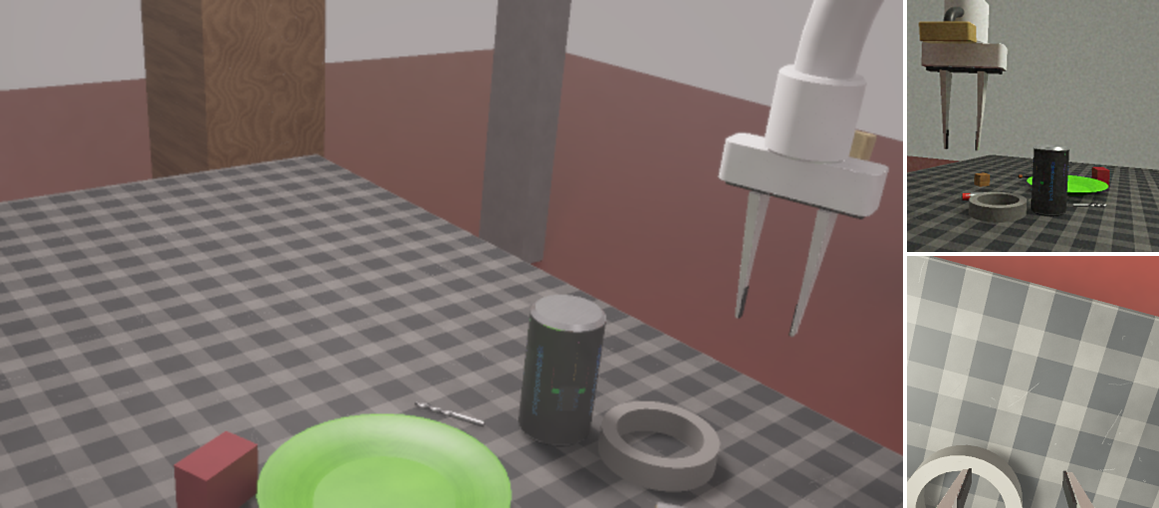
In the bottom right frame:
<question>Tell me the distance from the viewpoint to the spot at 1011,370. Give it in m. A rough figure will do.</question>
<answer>0.26</answer>
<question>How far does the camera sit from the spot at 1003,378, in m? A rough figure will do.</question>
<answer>0.26</answer>
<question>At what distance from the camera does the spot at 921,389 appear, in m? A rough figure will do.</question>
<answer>0.26</answer>
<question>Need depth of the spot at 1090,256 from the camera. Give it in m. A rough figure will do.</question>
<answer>0.94</answer>
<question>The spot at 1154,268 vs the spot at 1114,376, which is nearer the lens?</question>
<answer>spot at 1114,376</answer>
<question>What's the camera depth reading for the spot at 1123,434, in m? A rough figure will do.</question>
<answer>0.27</answer>
